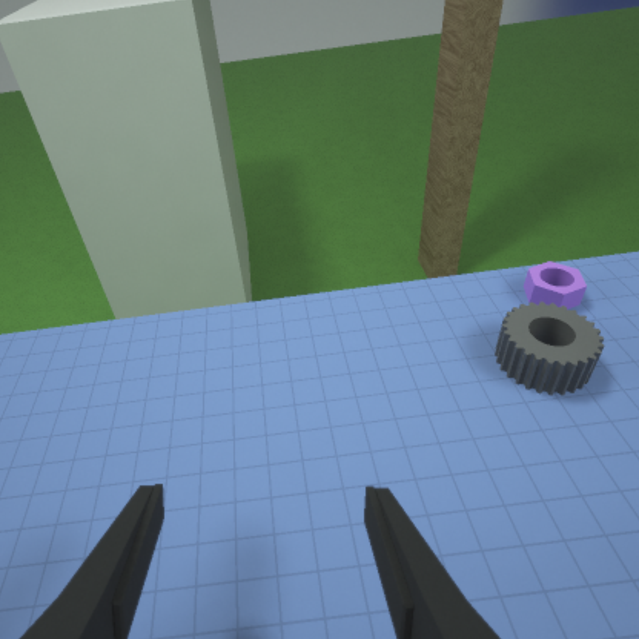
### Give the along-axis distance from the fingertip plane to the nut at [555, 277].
10.9 cm

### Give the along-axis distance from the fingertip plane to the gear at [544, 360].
5.8 cm

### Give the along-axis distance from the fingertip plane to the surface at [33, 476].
5.3 cm

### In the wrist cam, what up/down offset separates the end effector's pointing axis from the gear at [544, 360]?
up by 1.0 cm

